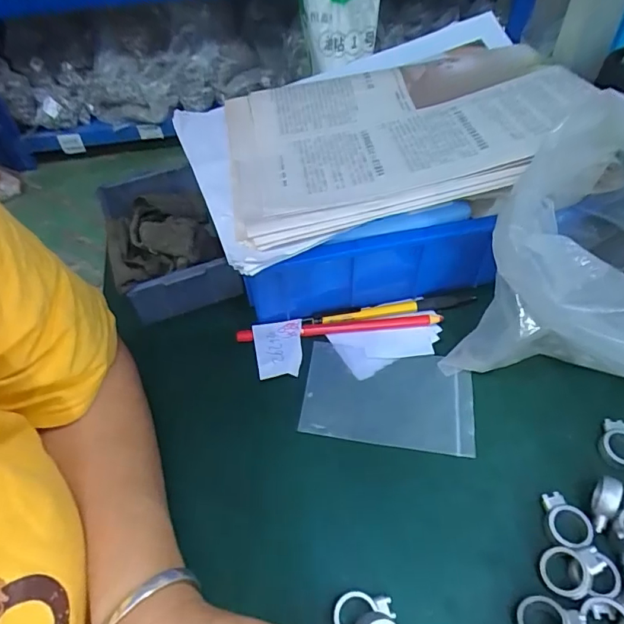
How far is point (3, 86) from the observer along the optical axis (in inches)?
84.44

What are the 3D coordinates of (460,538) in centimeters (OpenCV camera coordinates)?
(9.4, 14.3, 29.9)

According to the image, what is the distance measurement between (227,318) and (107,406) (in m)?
0.144

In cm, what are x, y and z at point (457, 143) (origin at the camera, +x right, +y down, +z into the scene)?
(10.7, -12.4, 34.9)

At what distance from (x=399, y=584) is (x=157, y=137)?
7.963ft

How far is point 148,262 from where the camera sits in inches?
15.14

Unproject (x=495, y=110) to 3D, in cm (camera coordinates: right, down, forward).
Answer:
(13.7, -15.0, 35.3)

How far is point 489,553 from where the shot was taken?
292 millimetres

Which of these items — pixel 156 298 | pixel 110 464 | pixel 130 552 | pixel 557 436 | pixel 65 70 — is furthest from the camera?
pixel 65 70

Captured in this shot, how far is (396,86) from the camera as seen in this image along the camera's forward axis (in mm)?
412

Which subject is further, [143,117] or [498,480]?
[143,117]

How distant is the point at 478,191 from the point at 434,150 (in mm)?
51

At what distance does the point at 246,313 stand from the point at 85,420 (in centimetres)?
16.8

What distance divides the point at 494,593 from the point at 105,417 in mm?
250

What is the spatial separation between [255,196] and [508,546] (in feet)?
0.953

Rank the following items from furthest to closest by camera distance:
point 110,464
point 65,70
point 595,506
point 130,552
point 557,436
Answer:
point 65,70
point 557,436
point 595,506
point 110,464
point 130,552

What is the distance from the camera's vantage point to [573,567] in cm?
27.5

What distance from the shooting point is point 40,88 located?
7.019 feet

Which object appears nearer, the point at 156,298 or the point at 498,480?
the point at 498,480

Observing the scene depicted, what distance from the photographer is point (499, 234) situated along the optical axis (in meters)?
0.265

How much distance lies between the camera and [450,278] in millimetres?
395

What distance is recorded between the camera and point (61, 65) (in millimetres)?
2222

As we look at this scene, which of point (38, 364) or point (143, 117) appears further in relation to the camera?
point (143, 117)
